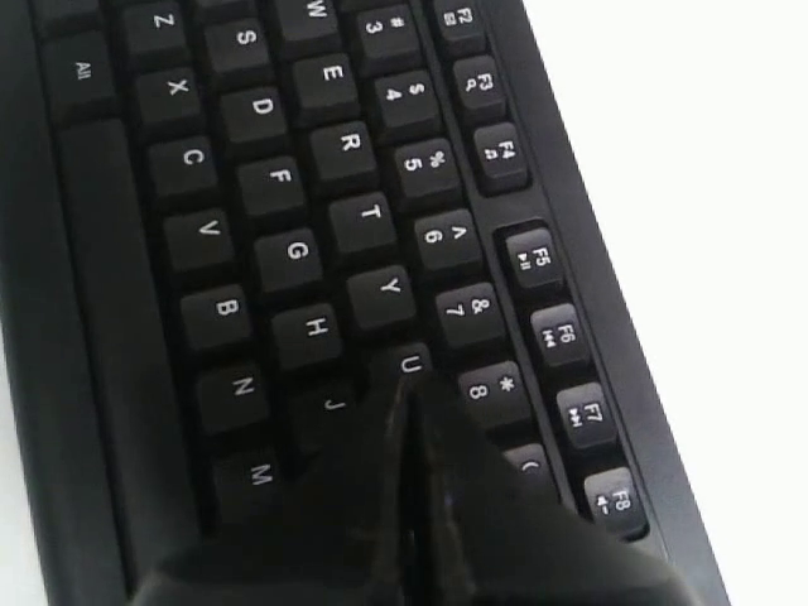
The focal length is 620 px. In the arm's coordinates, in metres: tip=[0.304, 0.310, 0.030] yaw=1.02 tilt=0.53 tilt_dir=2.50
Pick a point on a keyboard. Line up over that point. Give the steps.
Keyboard: at (321, 201)
Going straight down, the gripper lands at: (402, 441)
Gap right in the image ≈ -0.021 m
Gap up in the image ≈ 0.057 m
Image right, in the arm's axes = (cos(yaw), sin(yaw)) = (cos(1.02), sin(1.02)) = (0.523, 0.852)
Image up, in the arm's axes = (-sin(yaw), cos(yaw)) = (-0.852, 0.523)
Move = gap right * image right + gap up * image up = -0.021 * (0.523, 0.852) + 0.057 * (-0.852, 0.523) = (-0.060, 0.012) m
New position = tip + move = (0.304, 0.310) + (-0.060, 0.012) = (0.244, 0.322) m
Length of the move = sqrt((-0.060)^2 + 0.012^2) = 0.061 m
Lined up before the move (within 0.02 m)? 0.061 >= 0.02, so no
